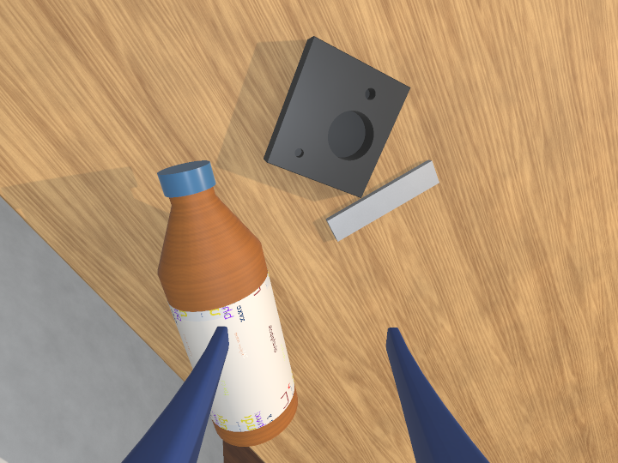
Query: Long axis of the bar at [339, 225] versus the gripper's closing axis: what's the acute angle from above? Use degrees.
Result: 27
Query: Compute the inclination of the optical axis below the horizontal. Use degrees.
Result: 65
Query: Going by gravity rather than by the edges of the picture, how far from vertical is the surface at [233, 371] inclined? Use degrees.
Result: 84
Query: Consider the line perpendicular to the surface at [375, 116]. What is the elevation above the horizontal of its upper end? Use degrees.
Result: 90
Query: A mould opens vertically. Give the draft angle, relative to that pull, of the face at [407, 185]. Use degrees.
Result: 90
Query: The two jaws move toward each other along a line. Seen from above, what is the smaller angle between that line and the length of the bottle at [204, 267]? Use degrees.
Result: 80
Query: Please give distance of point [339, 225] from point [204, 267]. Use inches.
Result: 4
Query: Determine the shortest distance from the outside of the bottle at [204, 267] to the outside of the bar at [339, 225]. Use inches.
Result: 2
